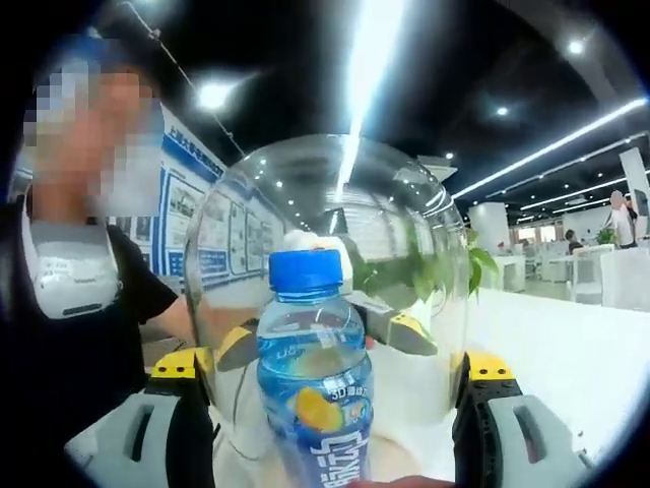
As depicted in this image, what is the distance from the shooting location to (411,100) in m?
2.027

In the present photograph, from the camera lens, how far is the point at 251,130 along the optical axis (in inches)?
101.22

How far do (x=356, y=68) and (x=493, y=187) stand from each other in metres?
4.193

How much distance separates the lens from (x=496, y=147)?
8.297 ft

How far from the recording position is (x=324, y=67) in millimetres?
1609

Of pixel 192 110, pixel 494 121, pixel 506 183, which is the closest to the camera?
pixel 192 110

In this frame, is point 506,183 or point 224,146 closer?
point 224,146

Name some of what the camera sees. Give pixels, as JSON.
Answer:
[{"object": "clear cover", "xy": [405, 253]}]

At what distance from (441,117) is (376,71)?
125.5 centimetres

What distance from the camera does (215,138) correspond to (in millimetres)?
2368

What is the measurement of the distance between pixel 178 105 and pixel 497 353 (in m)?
2.860

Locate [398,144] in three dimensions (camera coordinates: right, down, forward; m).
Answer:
(1.037, -1.681, 3.031)

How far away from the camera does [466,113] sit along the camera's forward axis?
2.014 metres

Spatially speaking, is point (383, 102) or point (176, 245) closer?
point (176, 245)

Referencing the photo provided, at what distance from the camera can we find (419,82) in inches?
67.66

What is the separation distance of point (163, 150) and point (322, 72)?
178.7 cm

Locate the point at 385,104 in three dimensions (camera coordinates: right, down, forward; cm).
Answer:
(64.3, -181.4, 216.9)

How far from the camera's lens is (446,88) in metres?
1.710
